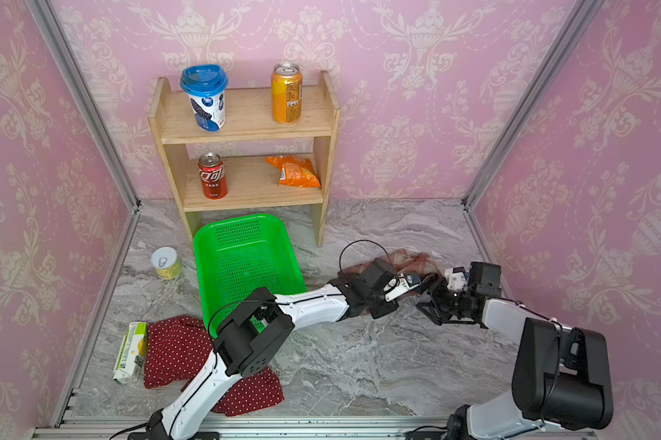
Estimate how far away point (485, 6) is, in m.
0.789
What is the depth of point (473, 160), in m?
1.135
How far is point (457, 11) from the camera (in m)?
0.800
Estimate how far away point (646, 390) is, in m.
0.668
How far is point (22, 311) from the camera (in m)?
0.753
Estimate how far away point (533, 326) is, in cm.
48.3
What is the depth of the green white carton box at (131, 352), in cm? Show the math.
Endpoints: (126, 384), (136, 320)
Actual size ~ 15.0 cm
Size in the image = sqrt((136 - 126)**2 + (384 - 320)**2) = 65 px
Focal length ~ 350 px
Depth = focal length * actual size / size in the image = 350 * 15.0 / 65 = 80.8 cm
